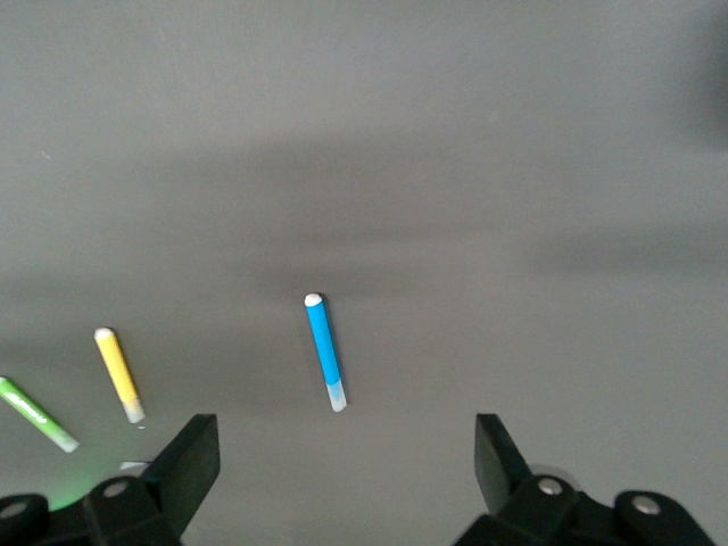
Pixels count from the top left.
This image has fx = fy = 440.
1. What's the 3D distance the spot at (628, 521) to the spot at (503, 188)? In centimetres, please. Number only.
25.3
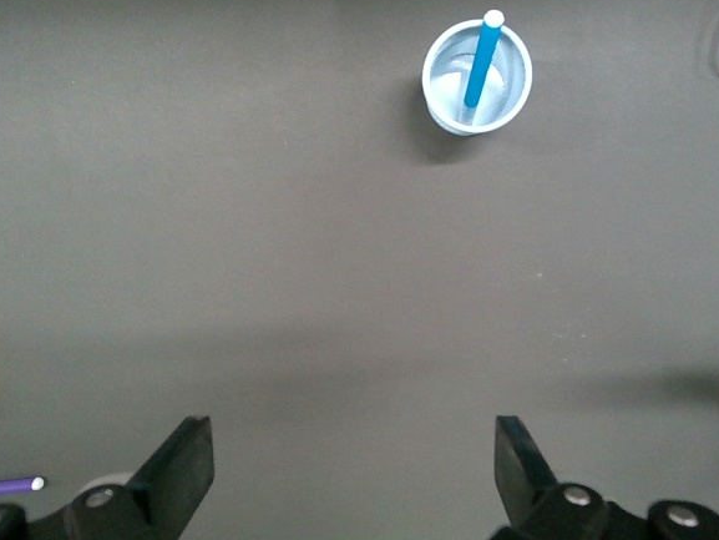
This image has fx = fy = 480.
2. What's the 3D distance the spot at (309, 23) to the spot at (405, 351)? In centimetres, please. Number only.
36.5
